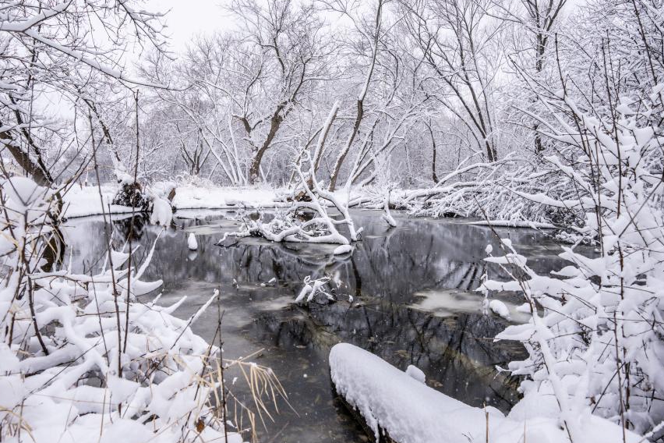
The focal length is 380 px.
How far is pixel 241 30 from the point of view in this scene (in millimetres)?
24740

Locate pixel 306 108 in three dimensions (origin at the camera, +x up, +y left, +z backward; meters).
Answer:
(7.94, 1.84, -26.48)

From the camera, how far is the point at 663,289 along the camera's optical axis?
1809 millimetres

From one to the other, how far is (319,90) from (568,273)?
27.0m

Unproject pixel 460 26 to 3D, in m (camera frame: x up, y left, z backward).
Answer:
(9.07, -5.97, -17.86)

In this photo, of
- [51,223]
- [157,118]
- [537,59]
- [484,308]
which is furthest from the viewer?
[157,118]

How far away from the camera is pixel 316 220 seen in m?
12.1

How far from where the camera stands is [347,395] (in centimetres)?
365

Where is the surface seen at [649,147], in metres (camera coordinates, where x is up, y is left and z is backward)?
(0.46, -1.99, -2.45)

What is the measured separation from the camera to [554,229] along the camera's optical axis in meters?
12.8

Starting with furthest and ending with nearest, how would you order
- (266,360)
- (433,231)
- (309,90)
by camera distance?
(309,90), (433,231), (266,360)

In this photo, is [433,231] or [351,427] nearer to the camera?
[351,427]

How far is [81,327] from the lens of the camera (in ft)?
6.02

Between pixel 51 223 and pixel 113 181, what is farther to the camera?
pixel 113 181

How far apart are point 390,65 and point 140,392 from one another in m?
22.3

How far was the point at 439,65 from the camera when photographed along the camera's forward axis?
1928 centimetres

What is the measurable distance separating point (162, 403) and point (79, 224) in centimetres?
1534

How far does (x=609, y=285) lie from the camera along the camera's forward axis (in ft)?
6.98

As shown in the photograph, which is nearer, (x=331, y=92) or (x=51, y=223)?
(x=51, y=223)

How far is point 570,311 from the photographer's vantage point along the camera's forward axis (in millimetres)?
2293

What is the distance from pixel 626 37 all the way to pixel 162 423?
258 inches

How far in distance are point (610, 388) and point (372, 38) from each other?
1860 cm

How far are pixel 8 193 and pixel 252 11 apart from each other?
2513 cm
